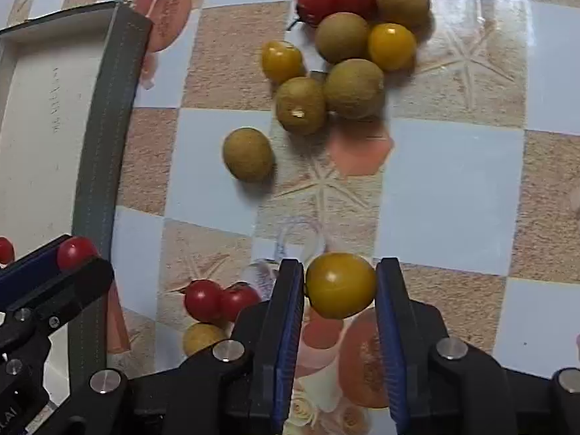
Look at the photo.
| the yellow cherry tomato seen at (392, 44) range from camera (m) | 0.18 |
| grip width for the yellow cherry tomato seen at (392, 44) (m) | 0.02 |
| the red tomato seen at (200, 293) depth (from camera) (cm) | 19 |
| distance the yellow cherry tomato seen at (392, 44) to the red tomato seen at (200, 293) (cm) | 15 |
